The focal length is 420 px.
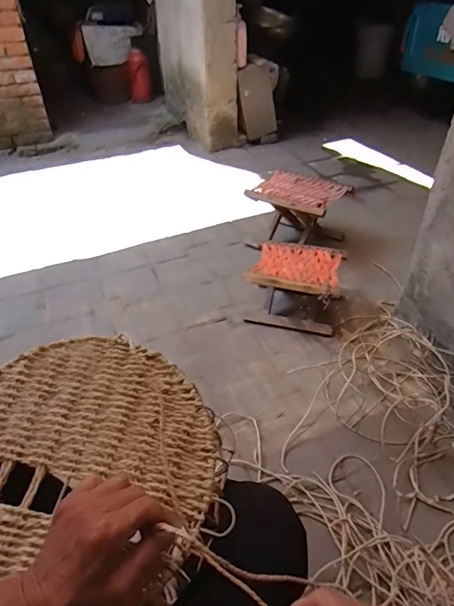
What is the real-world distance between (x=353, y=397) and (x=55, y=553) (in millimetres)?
956

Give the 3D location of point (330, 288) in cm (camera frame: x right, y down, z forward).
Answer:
(29.8, -3.9, 123.5)

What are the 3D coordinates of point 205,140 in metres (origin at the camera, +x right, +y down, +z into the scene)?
(-0.132, -0.987, 2.601)

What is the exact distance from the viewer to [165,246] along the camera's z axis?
1.756 metres

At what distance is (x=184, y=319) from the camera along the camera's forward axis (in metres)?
1.409

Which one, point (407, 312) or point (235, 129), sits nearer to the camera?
point (407, 312)

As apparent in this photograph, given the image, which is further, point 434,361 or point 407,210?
point 407,210

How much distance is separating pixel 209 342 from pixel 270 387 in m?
0.258

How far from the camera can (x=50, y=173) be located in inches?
98.93

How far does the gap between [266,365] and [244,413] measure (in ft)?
0.626

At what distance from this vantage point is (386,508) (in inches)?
35.86

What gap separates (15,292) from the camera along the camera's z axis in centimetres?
155.6

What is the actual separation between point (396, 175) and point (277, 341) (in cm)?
153.1

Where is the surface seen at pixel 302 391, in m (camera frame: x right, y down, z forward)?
(0.207, 0.245, 1.167)

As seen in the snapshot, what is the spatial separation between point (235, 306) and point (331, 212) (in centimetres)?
74.7

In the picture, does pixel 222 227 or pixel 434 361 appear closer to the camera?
pixel 434 361

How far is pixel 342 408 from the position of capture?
43.69 inches

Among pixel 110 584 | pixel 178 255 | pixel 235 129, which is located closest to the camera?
pixel 110 584

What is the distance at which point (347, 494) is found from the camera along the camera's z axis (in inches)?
37.11

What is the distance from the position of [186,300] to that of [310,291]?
18.44 inches

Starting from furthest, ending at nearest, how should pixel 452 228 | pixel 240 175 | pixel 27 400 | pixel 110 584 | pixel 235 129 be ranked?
pixel 235 129 → pixel 240 175 → pixel 452 228 → pixel 27 400 → pixel 110 584

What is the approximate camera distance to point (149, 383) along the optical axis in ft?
1.515

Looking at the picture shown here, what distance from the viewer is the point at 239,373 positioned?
1.243 meters
